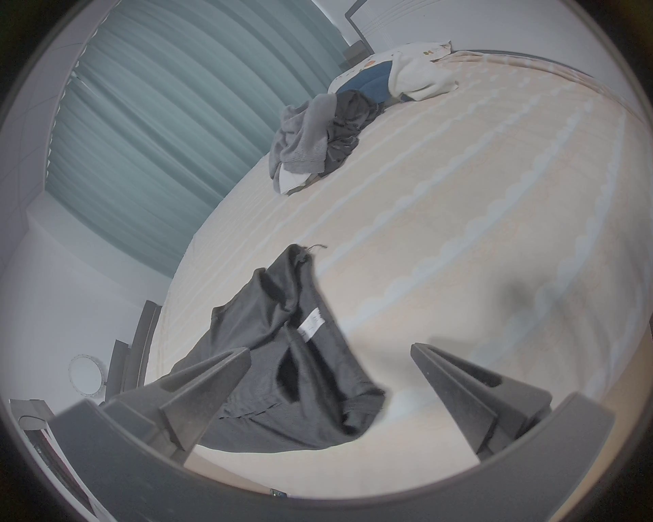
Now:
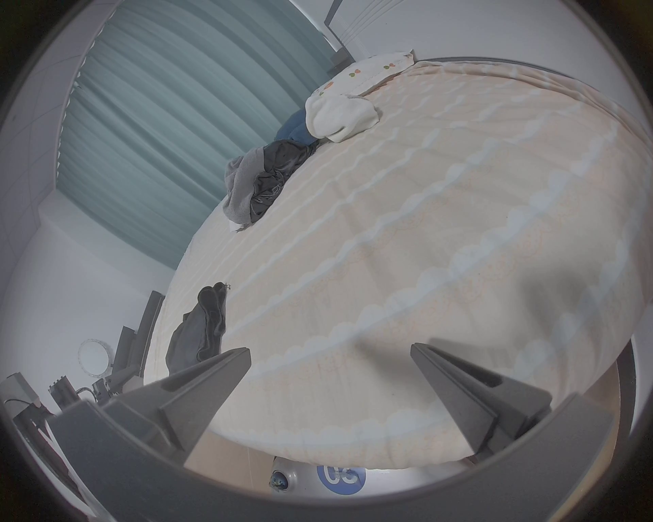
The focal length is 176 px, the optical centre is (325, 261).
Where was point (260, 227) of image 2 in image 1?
[350, 172]
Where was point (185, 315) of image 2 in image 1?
[216, 308]
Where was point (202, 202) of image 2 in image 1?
[205, 201]
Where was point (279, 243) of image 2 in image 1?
[420, 171]
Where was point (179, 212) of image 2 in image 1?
[178, 212]
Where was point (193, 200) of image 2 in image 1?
[193, 198]
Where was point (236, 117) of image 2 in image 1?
[246, 106]
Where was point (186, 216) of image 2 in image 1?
[185, 216]
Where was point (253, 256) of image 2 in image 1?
[363, 197]
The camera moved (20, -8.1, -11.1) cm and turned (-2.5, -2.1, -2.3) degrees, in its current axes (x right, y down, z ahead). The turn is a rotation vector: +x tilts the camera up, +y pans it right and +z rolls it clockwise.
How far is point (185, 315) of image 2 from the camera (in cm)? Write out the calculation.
Same point in image 1: (216, 308)
Lens distortion: too large to triangulate
Estimated depth: about 38.2 cm
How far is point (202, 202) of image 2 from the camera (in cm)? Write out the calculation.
Same point in image 1: (205, 201)
Lens distortion: too large to triangulate
Estimated depth: about 158.6 cm
